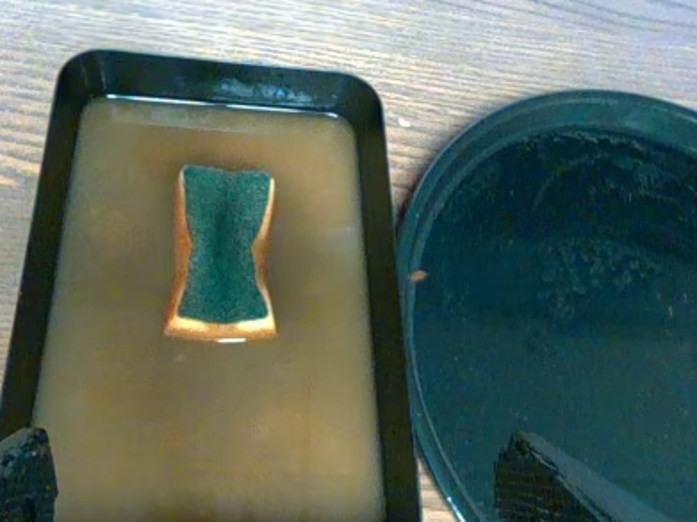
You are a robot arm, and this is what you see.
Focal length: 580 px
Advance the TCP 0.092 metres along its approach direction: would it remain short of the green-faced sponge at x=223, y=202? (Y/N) Y
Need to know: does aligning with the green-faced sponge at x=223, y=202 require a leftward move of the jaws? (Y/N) Y
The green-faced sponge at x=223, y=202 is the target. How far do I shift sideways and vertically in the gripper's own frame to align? left 0.029 metres / down 0.039 metres
